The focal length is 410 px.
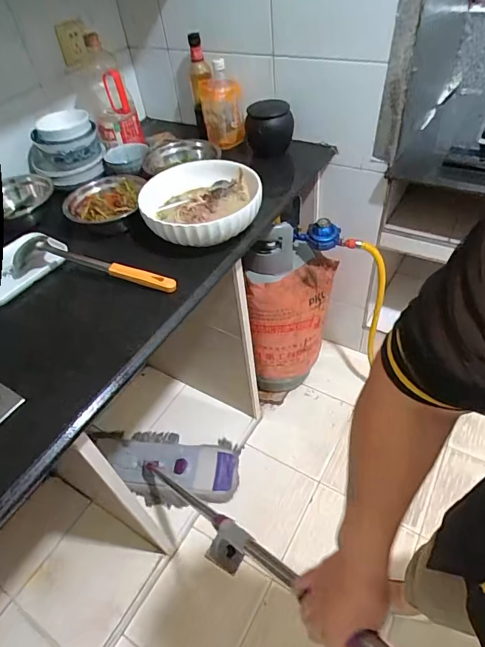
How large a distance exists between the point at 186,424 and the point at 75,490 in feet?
1.26

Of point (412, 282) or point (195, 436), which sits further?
point (412, 282)

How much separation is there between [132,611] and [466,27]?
1.78m

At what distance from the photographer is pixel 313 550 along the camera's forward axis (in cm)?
112.3

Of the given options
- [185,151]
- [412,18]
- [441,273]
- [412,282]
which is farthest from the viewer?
[412,282]

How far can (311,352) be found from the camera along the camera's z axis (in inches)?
49.99

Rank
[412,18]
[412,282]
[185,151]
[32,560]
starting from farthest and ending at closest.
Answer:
[412,282], [32,560], [185,151], [412,18]

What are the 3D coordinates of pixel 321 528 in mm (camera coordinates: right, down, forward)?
(222, 579, 1165)

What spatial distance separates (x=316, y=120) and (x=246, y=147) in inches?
13.55

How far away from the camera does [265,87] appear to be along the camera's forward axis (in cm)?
108.7

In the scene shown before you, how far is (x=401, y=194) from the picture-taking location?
3.402ft

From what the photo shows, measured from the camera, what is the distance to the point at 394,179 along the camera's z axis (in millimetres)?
1004

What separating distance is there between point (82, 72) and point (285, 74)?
52.0 cm

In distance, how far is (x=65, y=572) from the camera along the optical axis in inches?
44.52

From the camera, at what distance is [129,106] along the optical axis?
106.4 cm

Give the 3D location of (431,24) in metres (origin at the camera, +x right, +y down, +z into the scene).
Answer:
(0.490, -0.776, 1.072)

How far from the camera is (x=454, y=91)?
3.993ft

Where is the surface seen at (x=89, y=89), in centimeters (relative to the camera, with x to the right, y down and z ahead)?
(-40.1, -61.4, 108.5)

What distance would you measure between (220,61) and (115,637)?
1450 millimetres

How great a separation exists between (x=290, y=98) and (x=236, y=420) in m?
0.99

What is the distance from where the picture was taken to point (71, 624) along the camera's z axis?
1051 mm

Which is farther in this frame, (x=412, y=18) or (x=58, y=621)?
(x=58, y=621)

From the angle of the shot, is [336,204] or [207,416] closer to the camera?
[336,204]
